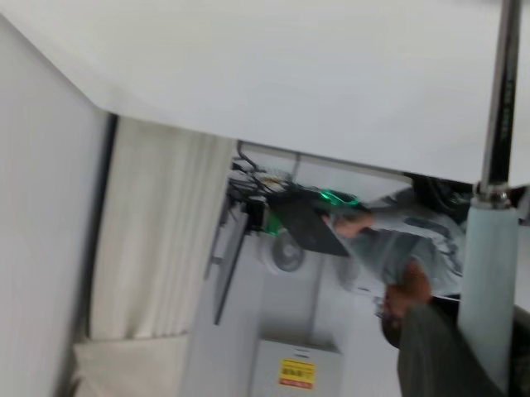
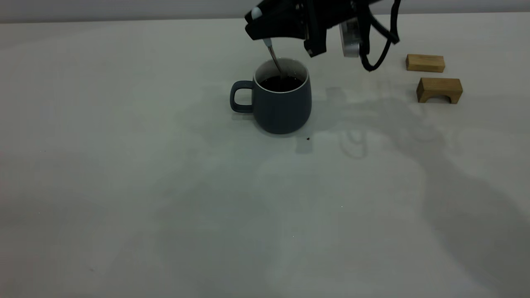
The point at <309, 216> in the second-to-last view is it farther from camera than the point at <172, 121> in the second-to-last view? yes
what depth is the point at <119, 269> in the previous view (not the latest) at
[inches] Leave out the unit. 30.2
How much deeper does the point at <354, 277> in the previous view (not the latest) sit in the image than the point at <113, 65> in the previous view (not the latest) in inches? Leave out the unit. 98.5
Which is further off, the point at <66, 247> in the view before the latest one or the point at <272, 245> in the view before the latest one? point at <272, 245> in the view before the latest one
